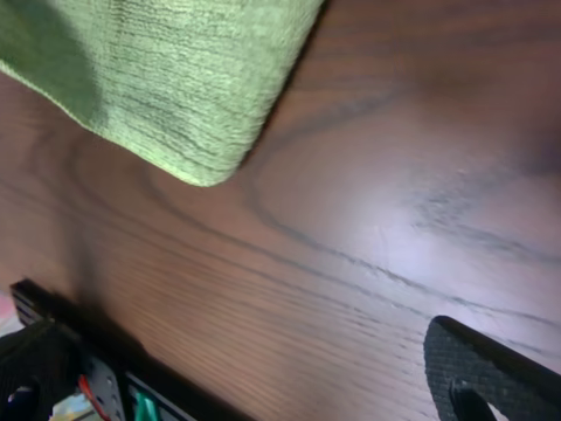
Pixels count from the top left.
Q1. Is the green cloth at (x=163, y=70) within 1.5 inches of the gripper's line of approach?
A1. no

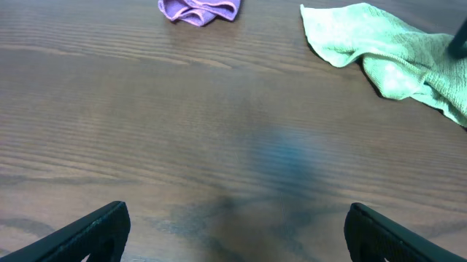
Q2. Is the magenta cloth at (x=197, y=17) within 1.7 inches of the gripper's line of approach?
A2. no

